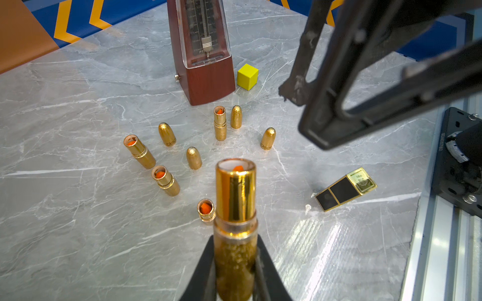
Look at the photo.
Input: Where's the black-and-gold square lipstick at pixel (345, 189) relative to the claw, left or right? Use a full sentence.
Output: Measured against the claw, the black-and-gold square lipstick at pixel (345, 189) lies right.
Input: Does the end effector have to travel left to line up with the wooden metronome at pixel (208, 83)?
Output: Yes.
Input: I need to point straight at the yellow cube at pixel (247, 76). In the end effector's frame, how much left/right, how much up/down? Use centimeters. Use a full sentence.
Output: To center the yellow cube at pixel (247, 76) on the tool axis, the gripper moves 2.2 centimeters right and 5.6 centimeters up.
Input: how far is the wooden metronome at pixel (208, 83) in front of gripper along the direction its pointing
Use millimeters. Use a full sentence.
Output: The axial distance from the jaws to the wooden metronome at pixel (208, 83) is 240 millimeters.
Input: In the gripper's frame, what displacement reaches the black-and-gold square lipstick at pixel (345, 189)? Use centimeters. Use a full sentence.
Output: Measured from the fingertips in the end effector's frame, the black-and-gold square lipstick at pixel (345, 189) lies 11.9 centimeters right, 3.2 centimeters down and 8.1 centimeters forward.
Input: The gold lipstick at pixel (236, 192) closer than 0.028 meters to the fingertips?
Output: No.
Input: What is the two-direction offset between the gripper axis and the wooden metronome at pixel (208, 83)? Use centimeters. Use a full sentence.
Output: The sideways and vertical offset from the gripper's axis to the wooden metronome at pixel (208, 83) is 4.6 centimeters left and 4.9 centimeters up.
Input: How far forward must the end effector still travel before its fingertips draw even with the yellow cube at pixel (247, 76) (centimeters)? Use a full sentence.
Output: Along the gripper's pointing direction, the yellow cube at pixel (247, 76) lies ahead of the fingertips by 27.1 centimeters.
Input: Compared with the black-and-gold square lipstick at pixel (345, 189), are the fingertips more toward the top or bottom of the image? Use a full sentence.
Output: The fingertips are closer to the bottom edge than the black-and-gold square lipstick at pixel (345, 189).
